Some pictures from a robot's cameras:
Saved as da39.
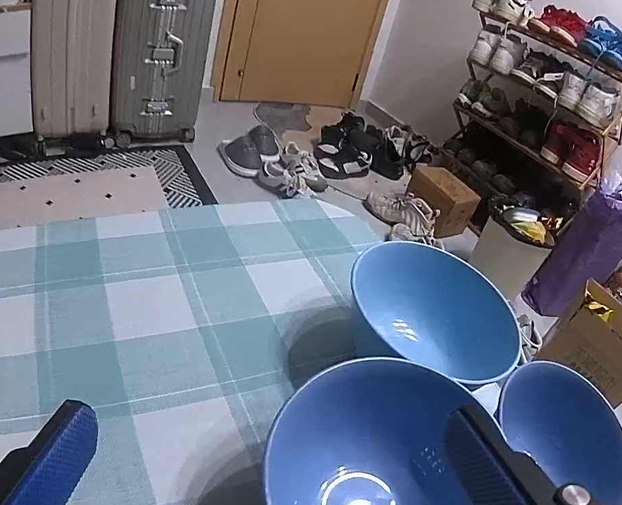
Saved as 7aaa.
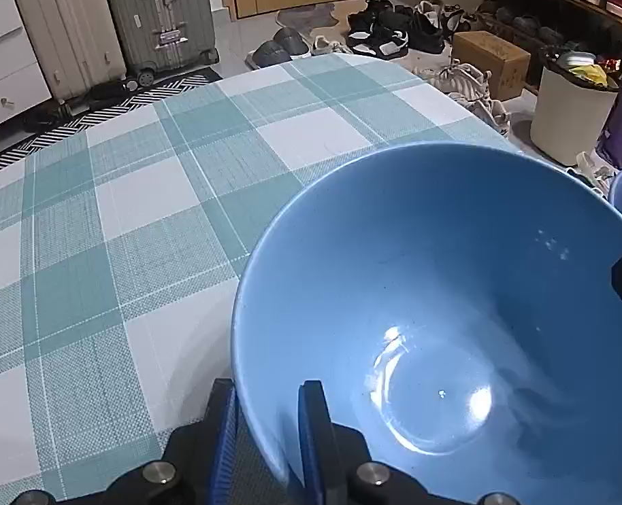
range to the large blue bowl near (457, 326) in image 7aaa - 0.22 metres
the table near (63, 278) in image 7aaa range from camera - 0.28 metres
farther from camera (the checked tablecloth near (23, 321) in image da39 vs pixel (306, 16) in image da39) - Pixel (306, 16) in image da39
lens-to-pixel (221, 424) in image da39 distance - 0.32 metres
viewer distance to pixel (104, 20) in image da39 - 1.22 metres
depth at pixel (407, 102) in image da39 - 2.50 metres
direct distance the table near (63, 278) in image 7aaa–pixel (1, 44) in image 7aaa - 1.45 metres
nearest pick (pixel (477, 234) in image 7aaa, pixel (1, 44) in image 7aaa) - Pixel (477, 234) in image 7aaa
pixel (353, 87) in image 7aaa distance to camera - 0.44 metres
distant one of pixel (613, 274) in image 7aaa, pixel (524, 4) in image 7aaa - Pixel (524, 4) in image 7aaa
